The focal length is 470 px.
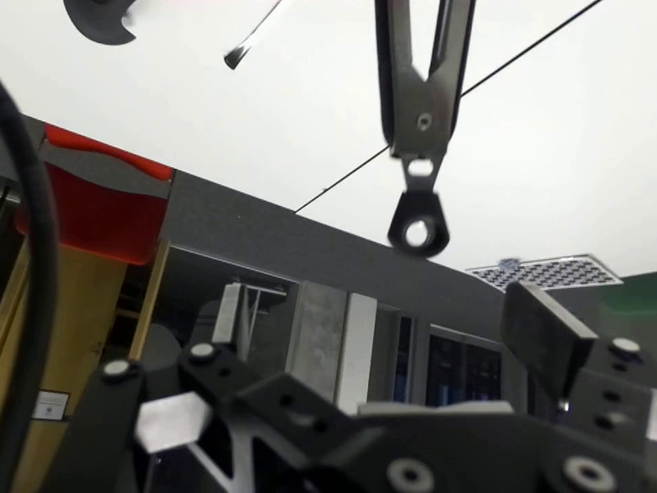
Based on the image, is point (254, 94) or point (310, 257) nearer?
point (254, 94)

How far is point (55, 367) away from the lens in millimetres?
3640

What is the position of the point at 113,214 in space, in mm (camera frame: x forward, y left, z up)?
(1680, 800, 119)

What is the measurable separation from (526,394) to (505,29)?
5.777m

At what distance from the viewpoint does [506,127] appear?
702mm

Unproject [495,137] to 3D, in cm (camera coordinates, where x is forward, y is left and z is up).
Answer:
(72.6, -24.7, 16.3)

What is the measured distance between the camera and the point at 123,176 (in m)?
2.426

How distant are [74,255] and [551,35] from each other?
403.7 centimetres

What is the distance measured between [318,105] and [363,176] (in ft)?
0.716

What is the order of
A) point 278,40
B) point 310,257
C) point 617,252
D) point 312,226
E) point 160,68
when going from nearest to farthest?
point 278,40, point 160,68, point 617,252, point 312,226, point 310,257

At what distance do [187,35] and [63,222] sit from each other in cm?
125.2

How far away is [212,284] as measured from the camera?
469.5 centimetres

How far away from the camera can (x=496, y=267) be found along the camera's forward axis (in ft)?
4.051

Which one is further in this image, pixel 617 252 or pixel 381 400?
pixel 381 400

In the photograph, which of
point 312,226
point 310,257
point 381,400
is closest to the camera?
point 312,226

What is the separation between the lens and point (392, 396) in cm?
475.8

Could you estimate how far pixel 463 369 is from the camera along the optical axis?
5514 mm

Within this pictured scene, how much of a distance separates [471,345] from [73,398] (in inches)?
166.48

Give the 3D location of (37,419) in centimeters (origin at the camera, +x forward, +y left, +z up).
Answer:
(351.6, 229.9, -137.1)

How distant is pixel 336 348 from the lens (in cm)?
436.9

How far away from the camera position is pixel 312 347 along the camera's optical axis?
4.262 metres

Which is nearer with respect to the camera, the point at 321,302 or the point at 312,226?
the point at 312,226

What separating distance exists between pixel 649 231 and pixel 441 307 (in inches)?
142.80
